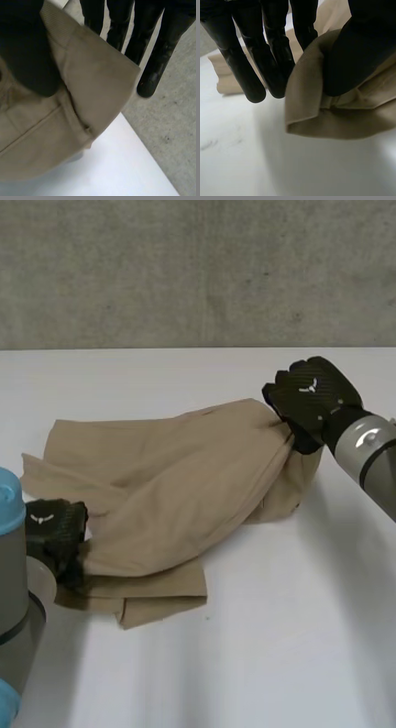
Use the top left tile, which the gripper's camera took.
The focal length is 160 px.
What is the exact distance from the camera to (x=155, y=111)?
54.5 cm

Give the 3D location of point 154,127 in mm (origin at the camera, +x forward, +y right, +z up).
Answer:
(541, 190, -100)

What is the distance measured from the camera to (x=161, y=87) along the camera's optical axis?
1.775 feet

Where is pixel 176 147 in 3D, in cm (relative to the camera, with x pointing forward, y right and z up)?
(50.3, 24.4, -15.4)

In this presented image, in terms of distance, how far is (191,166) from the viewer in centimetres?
47.7

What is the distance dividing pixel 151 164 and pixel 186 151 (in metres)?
0.110

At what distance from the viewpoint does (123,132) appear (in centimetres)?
51.2

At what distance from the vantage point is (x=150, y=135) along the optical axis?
54.6 cm

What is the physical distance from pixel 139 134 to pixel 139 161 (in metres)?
0.117

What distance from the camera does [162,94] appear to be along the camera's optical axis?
0.539m

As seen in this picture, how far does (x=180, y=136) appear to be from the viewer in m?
0.500

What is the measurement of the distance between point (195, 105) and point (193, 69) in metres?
0.109

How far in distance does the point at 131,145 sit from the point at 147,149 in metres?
0.088

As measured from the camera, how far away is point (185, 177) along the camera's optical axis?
0.483 meters

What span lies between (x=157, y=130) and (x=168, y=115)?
6.0cm

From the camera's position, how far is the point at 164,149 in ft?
1.704

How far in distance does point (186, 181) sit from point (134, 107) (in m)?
0.272

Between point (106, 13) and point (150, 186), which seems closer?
point (150, 186)

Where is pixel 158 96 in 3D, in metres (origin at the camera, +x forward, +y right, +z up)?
(0.545, 0.203, 0.006)
